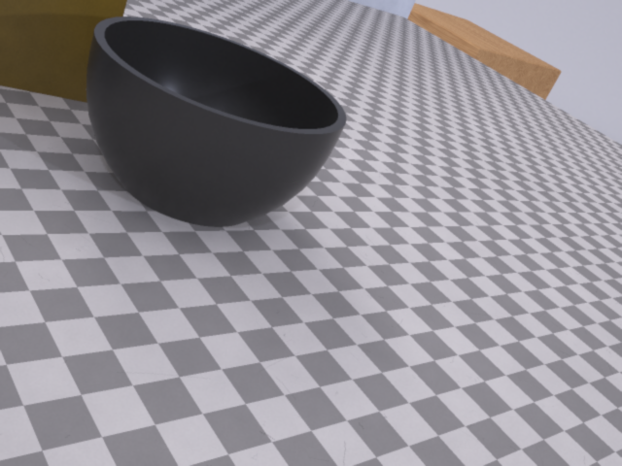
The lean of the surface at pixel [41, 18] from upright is 0 deg.
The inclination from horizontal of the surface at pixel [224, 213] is 56 deg.
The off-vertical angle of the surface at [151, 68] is 10 deg.
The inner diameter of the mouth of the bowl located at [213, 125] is 10 cm.
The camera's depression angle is 26 deg.
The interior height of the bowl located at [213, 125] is 6 cm.
